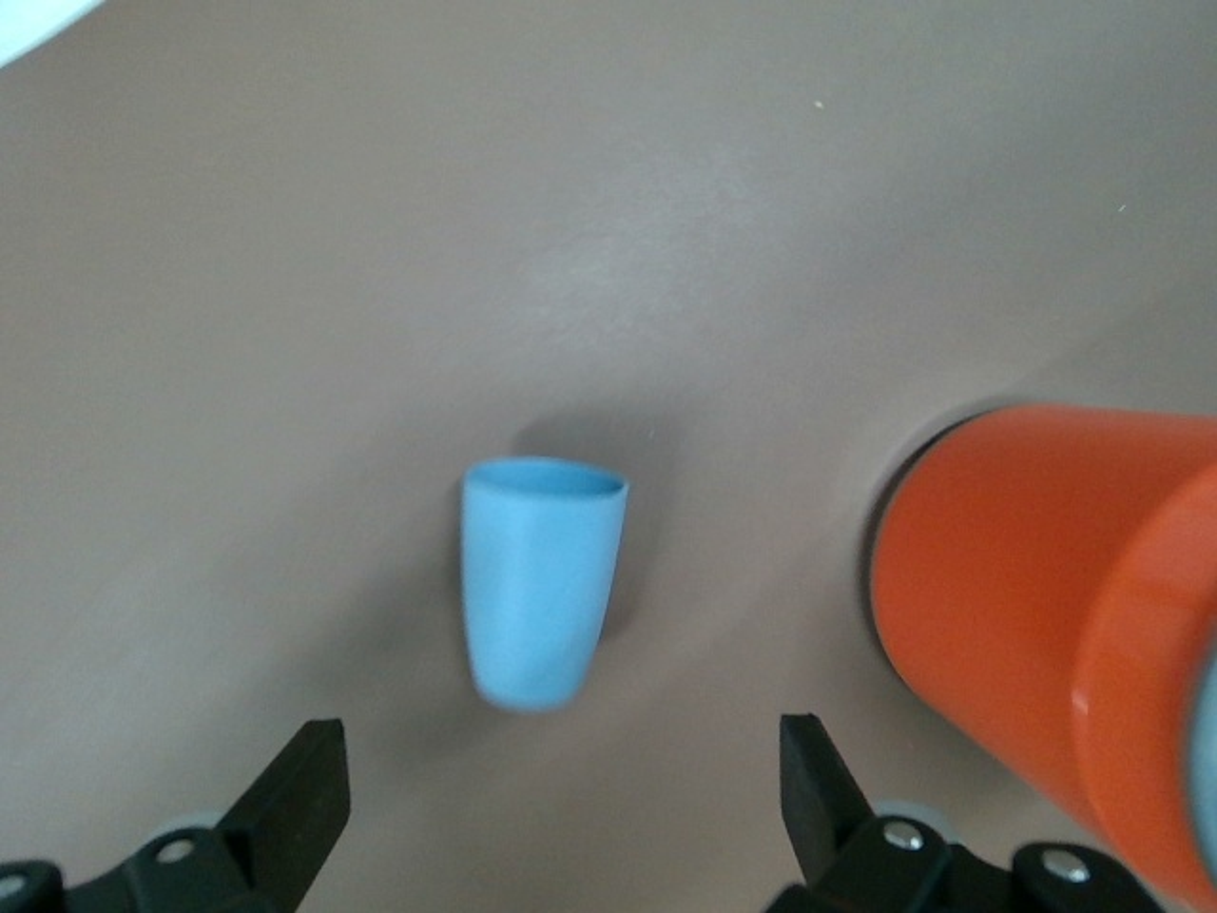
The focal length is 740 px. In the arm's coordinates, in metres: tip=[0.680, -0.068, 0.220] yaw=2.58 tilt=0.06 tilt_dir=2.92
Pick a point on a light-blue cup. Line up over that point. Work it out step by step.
Light-blue cup: at (542, 518)
Where the gripper would land: (563, 557)
Error right in the image ≈ -0.009 m
Error up in the image ≈ 0.018 m
Image right, in the arm's axes = (cos(yaw), sin(yaw)) = (cos(2.58), sin(2.58)) = (-0.846, 0.533)
Image up, in the arm's axes = (-sin(yaw), cos(yaw)) = (-0.533, -0.846)
Move = error right × image right + error up × image up = -0.009 × (-0.846, 0.533) + 0.018 × (-0.533, -0.846) = (-0.002, -0.020) m
New position = tip + move = (0.680, -0.068) + (-0.002, -0.020) = (0.678, -0.088) m
Distance to move = √((-0.002)² + (-0.020)²) = 0.02010 m
Already lined up (within 0.02 m)? 0.02010 ≥ 0.02, so no
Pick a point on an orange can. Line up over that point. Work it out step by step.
Orange can: at (1046, 552)
Where the gripper would land: (563, 557)
Error right in the image ≈ 0.184 m
Error up in the image ≈ 0.010 m
Image right, in the arm's axes = (cos(yaw), sin(yaw)) = (cos(2.58), sin(2.58)) = (-0.846, 0.533)
Image up, in the arm's axes = (-sin(yaw), cos(yaw)) = (-0.533, -0.846)
Move = error right × image right + error up × image up = 0.184 × (-0.846, 0.533) + 0.010 × (-0.533, -0.846) = (-0.161, 0.090) m
New position = tip + move = (0.680, -0.068) + (-0.161, 0.090) = (0.519, 0.022) m
Distance to move = √((-0.161)² + 0.090²) = 0.184 m
Already lined up (within 0.02 m)? 0.184 ≥ 0.02, so no
